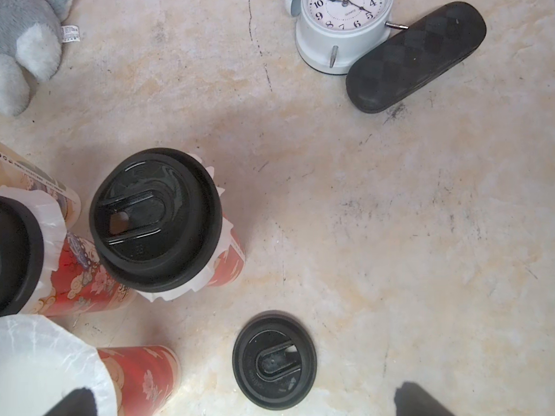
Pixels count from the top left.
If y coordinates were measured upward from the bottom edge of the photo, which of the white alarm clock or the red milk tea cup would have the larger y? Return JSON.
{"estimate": "the white alarm clock"}
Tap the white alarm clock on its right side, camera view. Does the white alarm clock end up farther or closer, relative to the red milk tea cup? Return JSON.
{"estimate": "closer"}
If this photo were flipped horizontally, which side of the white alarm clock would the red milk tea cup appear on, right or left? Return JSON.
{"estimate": "right"}
